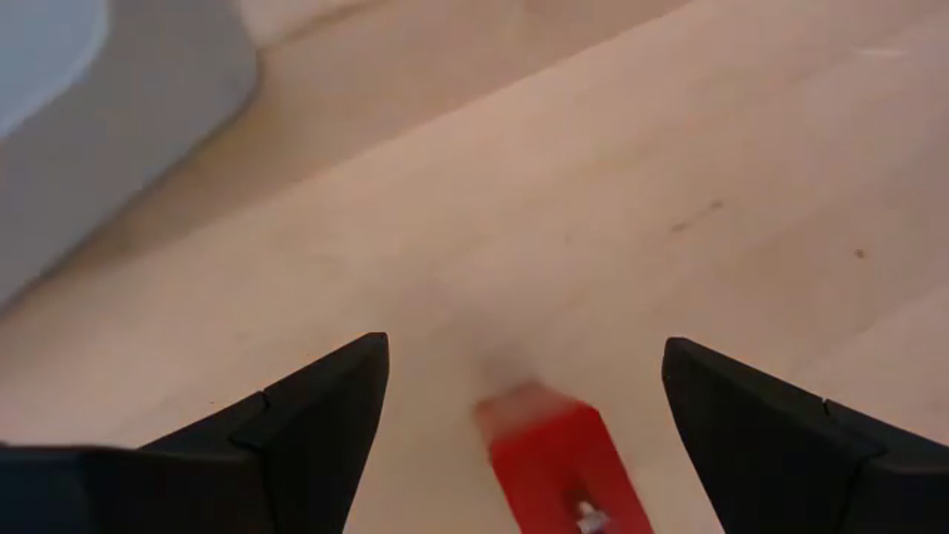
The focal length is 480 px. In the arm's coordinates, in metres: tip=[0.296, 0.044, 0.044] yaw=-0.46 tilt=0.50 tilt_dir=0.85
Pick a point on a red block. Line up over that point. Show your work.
Red block: at (567, 463)
Spot straight below the gripper: (487, 349)
Gap right in the image ≈ 0.011 m
Gap up in the image ≈ -0.025 m
Image right, in the arm's axes = (cos(yaw), sin(yaw)) = (cos(-0.46), sin(-0.46)) = (0.896, -0.444)
Image up, in the arm's axes = (-sin(yaw), cos(yaw)) = (0.444, 0.896)
Move = gap right × image right + gap up × image up = 0.011 × (0.896, -0.444) + (-0.025) × (0.444, 0.896) = (-0.001, -0.027) m
New position = tip + move = (0.296, 0.044) + (-0.001, -0.027) = (0.295, 0.017) m
Length of the move = √((-0.001)² + (-0.027)²) = 0.027 m
Already lined up (within 0.02 m)? 0.027 ≥ 0.02, so no
